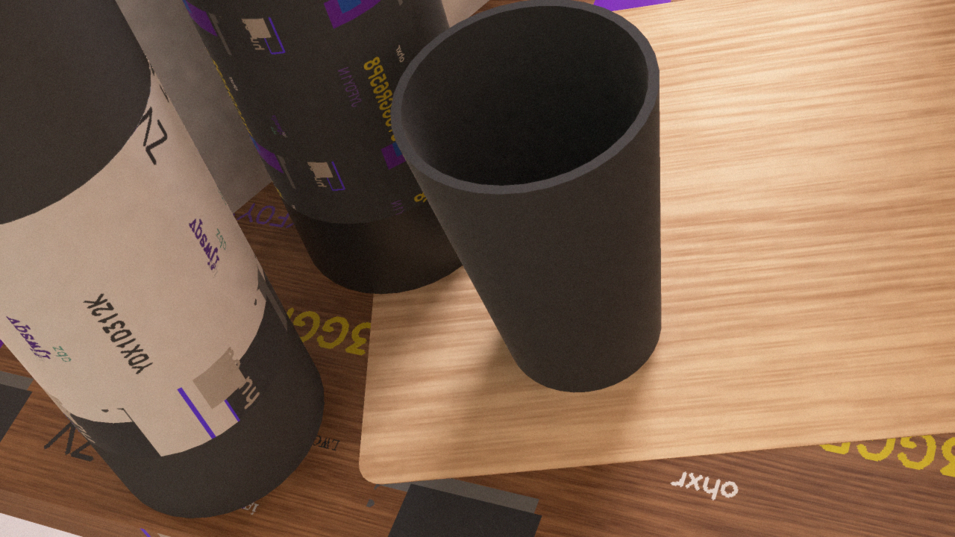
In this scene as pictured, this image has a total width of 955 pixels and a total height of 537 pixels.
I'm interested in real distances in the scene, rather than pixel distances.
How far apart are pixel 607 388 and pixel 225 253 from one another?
0.134m

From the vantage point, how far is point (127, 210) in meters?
0.339

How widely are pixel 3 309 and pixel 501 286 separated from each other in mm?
138

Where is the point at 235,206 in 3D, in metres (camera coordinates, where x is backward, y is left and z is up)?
(-0.521, 0.095, 0.024)

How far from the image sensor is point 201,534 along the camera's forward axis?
434 mm

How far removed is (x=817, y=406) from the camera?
0.414 m

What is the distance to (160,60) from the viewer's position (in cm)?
46.3

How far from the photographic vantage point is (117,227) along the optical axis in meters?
0.339

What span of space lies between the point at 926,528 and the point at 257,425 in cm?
20.3

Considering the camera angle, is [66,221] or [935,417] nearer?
[66,221]

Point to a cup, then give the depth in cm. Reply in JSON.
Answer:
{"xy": [564, 230], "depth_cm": 35.8}

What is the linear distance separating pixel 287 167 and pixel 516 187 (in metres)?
0.117

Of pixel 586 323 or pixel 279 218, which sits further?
pixel 279 218

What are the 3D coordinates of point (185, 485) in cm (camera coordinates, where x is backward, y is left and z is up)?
(-42.1, 9.3, -6.9)

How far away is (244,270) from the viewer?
1.292 ft

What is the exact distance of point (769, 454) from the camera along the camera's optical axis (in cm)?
40.8

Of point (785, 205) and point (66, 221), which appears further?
point (785, 205)

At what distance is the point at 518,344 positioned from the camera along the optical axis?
0.422 meters
